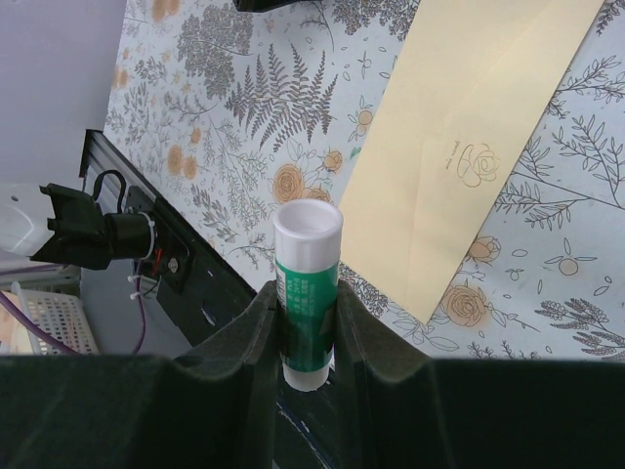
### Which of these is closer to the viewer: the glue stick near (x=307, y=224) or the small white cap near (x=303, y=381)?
That's the glue stick.

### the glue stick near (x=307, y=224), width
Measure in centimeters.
Probably around 1.8 centimeters.

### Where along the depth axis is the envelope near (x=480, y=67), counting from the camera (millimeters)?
That's 237 millimeters.

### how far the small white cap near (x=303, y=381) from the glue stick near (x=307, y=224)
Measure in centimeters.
Estimated: 6.3 centimeters.

